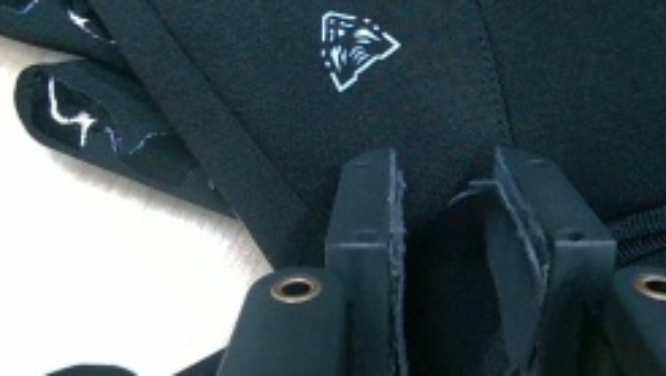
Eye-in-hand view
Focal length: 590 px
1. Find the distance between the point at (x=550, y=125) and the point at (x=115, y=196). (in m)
Somewhere around 0.084 meters.
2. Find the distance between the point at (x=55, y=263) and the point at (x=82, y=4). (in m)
Somewhere around 0.049 meters.
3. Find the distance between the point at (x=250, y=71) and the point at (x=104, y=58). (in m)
Somewhere around 0.027 meters.
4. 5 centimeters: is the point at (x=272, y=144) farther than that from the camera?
Yes
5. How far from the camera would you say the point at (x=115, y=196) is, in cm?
About 11.9 centimeters from the camera.
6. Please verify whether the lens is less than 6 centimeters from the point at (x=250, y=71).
No
